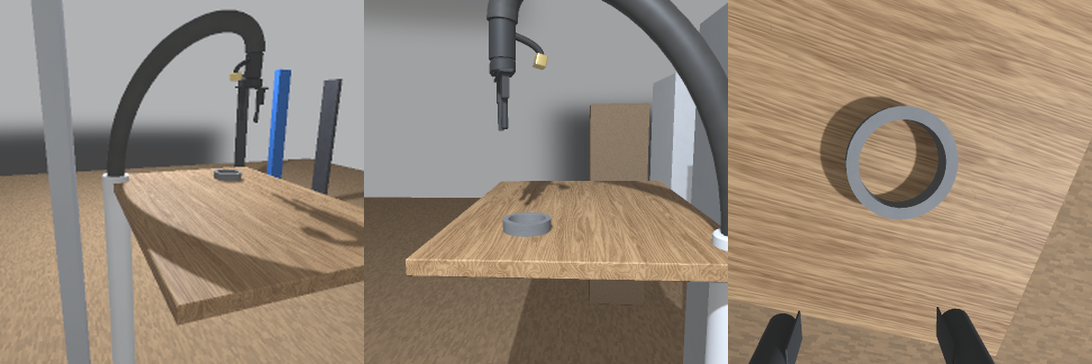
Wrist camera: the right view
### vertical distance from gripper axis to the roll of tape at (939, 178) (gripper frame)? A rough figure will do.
up: 3 cm

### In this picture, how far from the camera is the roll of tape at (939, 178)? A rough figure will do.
~32 cm

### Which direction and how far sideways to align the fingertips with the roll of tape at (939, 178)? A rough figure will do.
right: 7 cm

